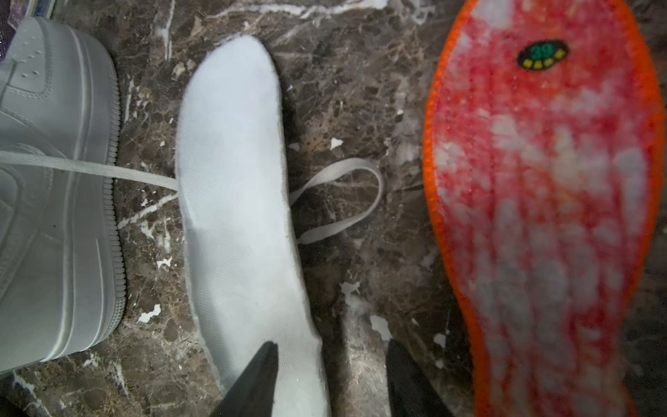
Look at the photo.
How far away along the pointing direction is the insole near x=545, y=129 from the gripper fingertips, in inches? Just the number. 1.3
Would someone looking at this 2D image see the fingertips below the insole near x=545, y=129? yes
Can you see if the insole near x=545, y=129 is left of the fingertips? no
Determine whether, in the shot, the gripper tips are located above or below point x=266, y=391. above
